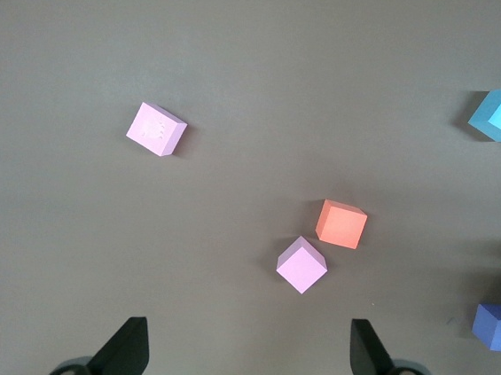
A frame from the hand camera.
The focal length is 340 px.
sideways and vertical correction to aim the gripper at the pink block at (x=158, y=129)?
left: 165 mm / up: 151 mm
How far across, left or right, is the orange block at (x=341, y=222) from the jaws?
right: 124 mm
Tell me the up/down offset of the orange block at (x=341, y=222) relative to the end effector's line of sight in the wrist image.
up: 6 mm
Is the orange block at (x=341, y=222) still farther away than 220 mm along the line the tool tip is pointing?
yes
